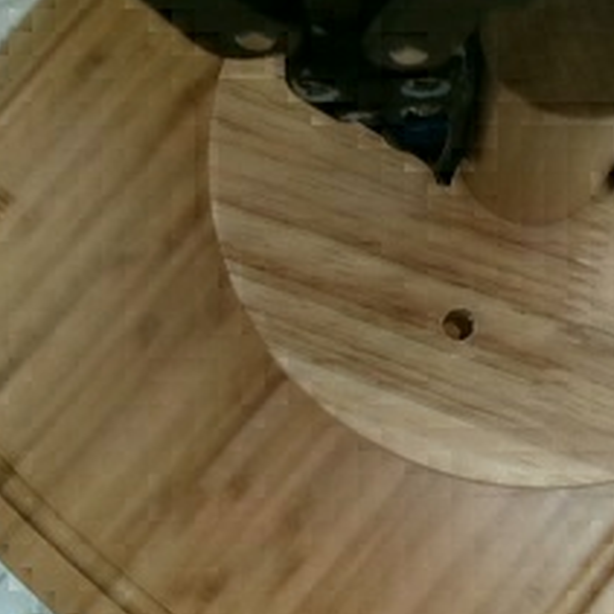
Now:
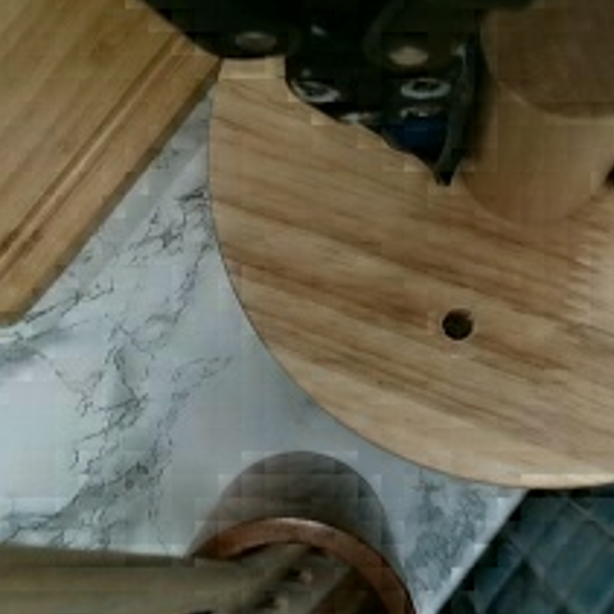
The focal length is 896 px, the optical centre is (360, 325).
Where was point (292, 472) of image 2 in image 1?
out of view
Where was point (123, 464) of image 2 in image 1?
out of view
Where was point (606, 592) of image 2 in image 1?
out of view
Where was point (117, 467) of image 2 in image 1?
out of view
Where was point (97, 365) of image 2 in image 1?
out of view
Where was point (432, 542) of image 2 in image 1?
out of view
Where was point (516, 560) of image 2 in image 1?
out of view
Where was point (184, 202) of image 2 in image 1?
out of view
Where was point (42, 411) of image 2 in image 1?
out of view
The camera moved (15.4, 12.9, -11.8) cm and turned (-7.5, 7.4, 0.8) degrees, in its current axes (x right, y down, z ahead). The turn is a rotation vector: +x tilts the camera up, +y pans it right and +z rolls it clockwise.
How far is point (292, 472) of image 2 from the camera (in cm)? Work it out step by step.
Match in image 1: out of view, so can't triangulate
Estimated depth ≈ 38.3 cm
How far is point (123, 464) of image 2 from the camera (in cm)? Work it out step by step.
Match in image 1: out of view, so can't triangulate
Estimated depth ≈ 43.1 cm
